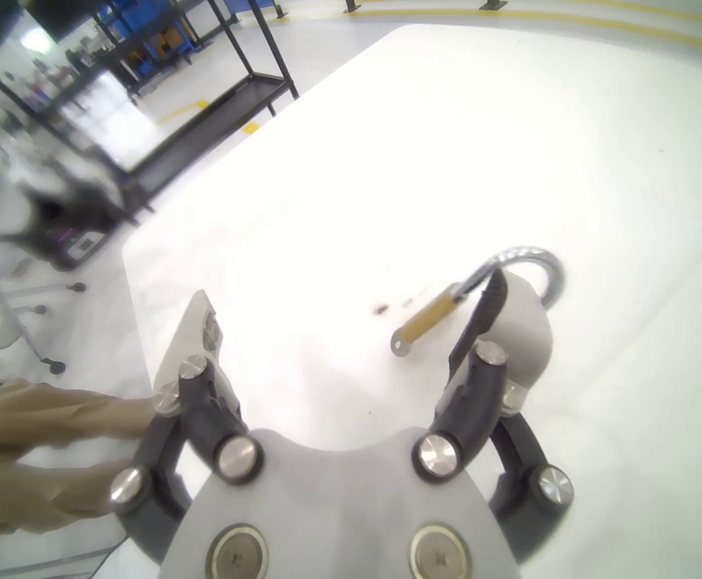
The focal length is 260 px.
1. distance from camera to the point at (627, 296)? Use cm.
~14.5 centimetres
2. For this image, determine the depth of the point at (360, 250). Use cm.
~22.3 centimetres
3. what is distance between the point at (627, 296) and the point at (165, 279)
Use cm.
~39.7 centimetres
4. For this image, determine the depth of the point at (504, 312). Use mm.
~75 millimetres
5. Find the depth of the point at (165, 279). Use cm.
~29.1 centimetres
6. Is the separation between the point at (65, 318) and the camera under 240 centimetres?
Yes
